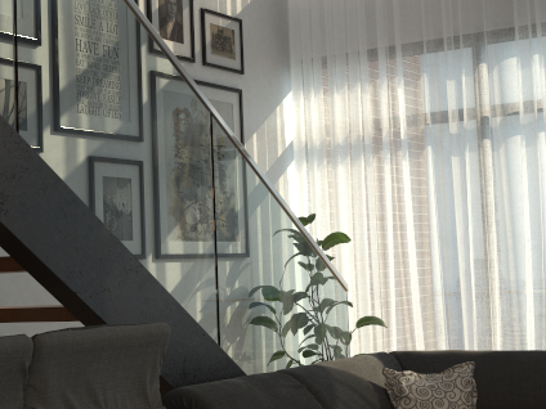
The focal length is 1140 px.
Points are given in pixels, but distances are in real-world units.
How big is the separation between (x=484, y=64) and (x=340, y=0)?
3.25 ft

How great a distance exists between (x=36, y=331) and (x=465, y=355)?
6.23ft

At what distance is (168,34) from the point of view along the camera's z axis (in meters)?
6.13

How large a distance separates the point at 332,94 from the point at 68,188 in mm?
3529

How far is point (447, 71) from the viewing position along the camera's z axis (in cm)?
654

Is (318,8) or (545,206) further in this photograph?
(318,8)

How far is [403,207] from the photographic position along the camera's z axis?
6.79m

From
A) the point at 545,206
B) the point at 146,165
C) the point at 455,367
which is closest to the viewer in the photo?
the point at 146,165

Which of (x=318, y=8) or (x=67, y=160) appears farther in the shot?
(x=318, y=8)

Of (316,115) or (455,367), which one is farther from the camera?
(316,115)

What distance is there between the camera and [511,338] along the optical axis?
6.29 m

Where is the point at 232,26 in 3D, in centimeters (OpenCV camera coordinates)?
(-24, -105, 668)

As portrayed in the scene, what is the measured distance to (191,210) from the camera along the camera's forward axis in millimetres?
4239

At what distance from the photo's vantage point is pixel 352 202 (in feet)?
22.5

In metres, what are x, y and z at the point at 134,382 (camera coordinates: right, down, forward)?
(-0.44, 0.56, 3.65)

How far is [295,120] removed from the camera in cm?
705

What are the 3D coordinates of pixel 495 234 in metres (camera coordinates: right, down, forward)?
(1.24, 0.17, 6.38)

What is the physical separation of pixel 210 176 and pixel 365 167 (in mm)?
2669

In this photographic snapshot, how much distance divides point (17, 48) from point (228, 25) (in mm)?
3232

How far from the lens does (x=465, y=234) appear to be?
6454 millimetres

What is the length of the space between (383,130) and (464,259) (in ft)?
2.96

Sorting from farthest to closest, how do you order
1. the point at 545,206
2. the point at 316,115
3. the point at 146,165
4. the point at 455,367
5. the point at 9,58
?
the point at 316,115
the point at 545,206
the point at 455,367
the point at 146,165
the point at 9,58

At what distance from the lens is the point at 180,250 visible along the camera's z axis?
417 centimetres
